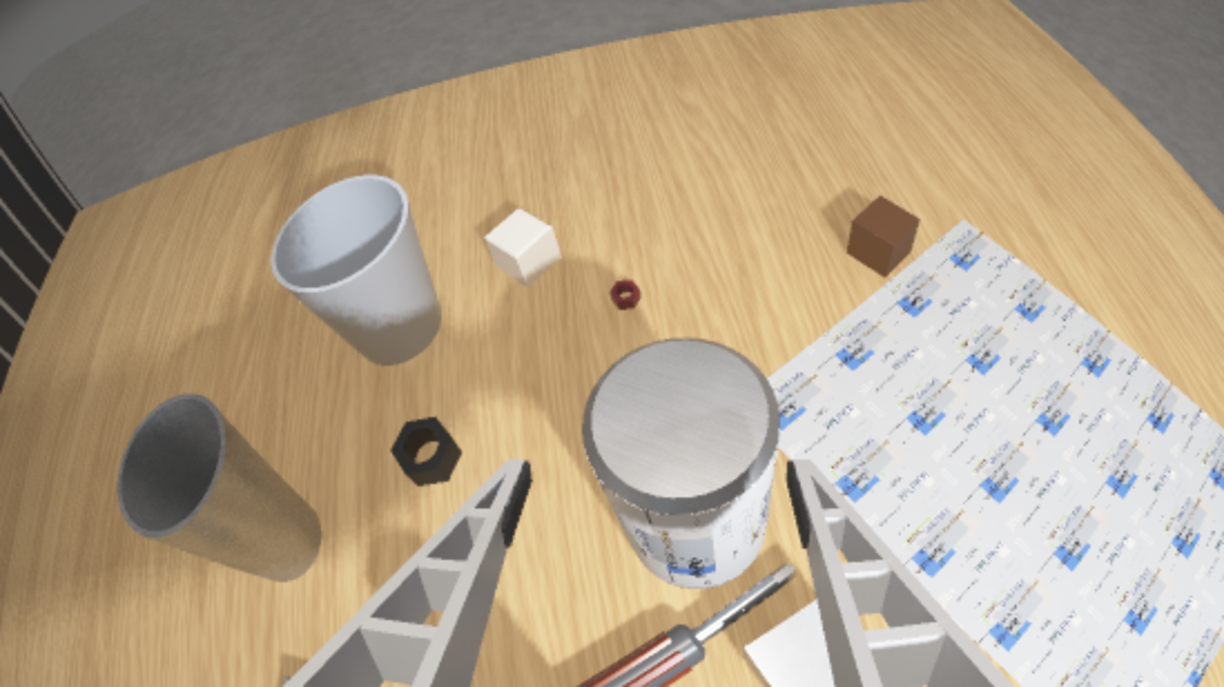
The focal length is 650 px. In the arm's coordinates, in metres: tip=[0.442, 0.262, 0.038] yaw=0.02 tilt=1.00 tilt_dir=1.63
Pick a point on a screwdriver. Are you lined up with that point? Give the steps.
Screwdriver: pixel (652, 665)
Spot straight below the gripper: (667, 506)
Offset right in the picture: about -0.015 m
Offset up in the picture: about -0.041 m
Picture right, in the arm's axes = (cos(yaw), sin(yaw)) = (cos(0.02), sin(0.02)) = (1.000, 0.020)
Picture up, in the arm's axes = (-sin(yaw), cos(yaw)) = (-0.020, 1.000)
Move = offset right * picture right + offset up * picture up = -0.015 * (1.000, 0.020) + (-0.041) * (-0.020, 1.000) = (-0.014, -0.041) m
Goal = tip + move = (0.442, 0.262) + (-0.014, -0.041) = (0.428, 0.221) m
Distance to move = sqrt((-0.014)^2 + (-0.041)^2) = 0.043 m
Lined up (within 0.02 m)? 0.043 >= 0.02, so no
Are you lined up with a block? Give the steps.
Block: pixel (794, 663)
Spot straight below the gripper: (667, 506)
Offset right in the picture: about 0.043 m
Offset up in the picture: about -0.044 m
Picture right, in the arm's axes = (cos(yaw), sin(yaw)) = (cos(0.02), sin(0.02)) = (1.000, 0.020)
Picture up, in the arm's axes = (-sin(yaw), cos(yaw)) = (-0.020, 1.000)
Move = offset right * picture right + offset up * picture up = 0.043 * (1.000, 0.020) + (-0.044) * (-0.020, 1.000) = (0.044, -0.043) m
Goal = tip + move = (0.442, 0.262) + (0.044, -0.043) = (0.486, 0.219) m
Distance to move = sqrt(0.044^2 + (-0.043)^2) = 0.062 m
Lined up (within 0.02 m)? 0.062 >= 0.02, so no
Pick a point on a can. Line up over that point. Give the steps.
Can: pixel (685, 456)
Spot straight below the gripper: (667, 506)
Offset right in the picture: about 0.006 m
Offset up in the picture: about 0.016 m
Picture right, in the arm's axes = (cos(yaw), sin(yaw)) = (cos(0.02), sin(0.02)) = (1.000, 0.020)
Picture up, in the arm's axes = (-sin(yaw), cos(yaw)) = (-0.020, 1.000)
Move = offset right * picture right + offset up * picture up = 0.006 * (1.000, 0.020) + 0.016 * (-0.020, 1.000) = (0.006, 0.016) m
Goal = tip + move = (0.442, 0.262) + (0.006, 0.016) = (0.448, 0.278) m
Distance to move = sqrt(0.006^2 + 0.016^2) = 0.017 m
Lined up before the move (within 0.02 m)? 0.017 < 0.02, so yes
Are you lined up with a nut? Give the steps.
Nut: pixel (415, 442)
Spot straight below the gripper: (667, 506)
Offset right in the picture: about -0.151 m
Offset up in the picture: about 0.074 m
Picture right, in the arm's axes = (cos(yaw), sin(yaw)) = (cos(0.02), sin(0.02)) = (1.000, 0.020)
Picture up, in the arm's axes = (-sin(yaw), cos(yaw)) = (-0.020, 1.000)
Move = offset right * picture right + offset up * picture up = -0.151 * (1.000, 0.020) + 0.074 * (-0.020, 1.000) = (-0.152, 0.071) m
Goal = tip + move = (0.442, 0.262) + (-0.152, 0.071) = (0.290, 0.333) m
Distance to move = sqrt((-0.152)^2 + 0.071^2) = 0.168 m
Lined up (within 0.02 m)? 0.168 >= 0.02, so no
